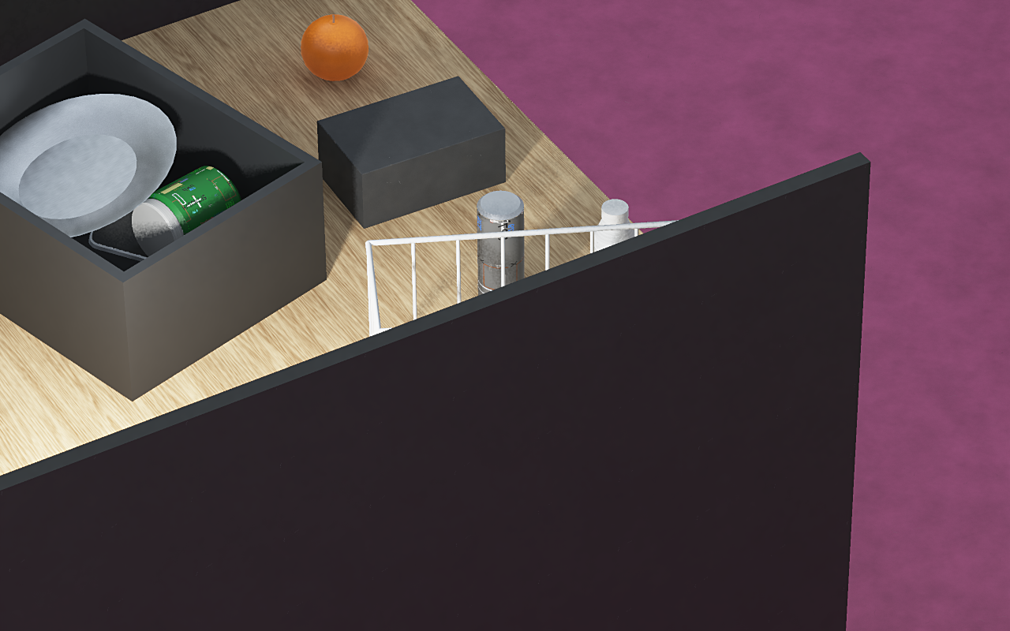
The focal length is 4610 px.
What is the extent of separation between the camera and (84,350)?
514.8 centimetres

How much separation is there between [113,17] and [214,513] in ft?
4.042

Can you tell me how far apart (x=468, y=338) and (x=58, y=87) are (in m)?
0.928

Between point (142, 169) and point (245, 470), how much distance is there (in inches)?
29.19

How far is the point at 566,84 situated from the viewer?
6814mm

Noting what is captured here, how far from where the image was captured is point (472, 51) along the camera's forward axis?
6.880 m

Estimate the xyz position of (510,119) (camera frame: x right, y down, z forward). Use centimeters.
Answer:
(0.6, -23.5, 552.5)

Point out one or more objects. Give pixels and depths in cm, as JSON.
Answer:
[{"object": "jar", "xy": [182, 207], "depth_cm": 518.0}, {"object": "plate", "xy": [87, 160], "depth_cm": 529.4}]

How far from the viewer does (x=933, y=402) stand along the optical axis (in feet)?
20.491

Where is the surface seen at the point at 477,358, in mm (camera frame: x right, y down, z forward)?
(-28, 44, 4688)

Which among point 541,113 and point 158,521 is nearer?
point 158,521

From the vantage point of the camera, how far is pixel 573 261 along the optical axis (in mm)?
4708

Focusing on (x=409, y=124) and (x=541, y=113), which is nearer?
(x=409, y=124)

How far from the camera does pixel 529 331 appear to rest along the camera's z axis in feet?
15.439

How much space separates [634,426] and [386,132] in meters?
0.661

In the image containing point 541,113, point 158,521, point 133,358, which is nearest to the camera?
point 158,521

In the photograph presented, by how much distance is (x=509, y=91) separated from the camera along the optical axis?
22.320ft

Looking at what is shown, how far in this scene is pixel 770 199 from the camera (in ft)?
15.700
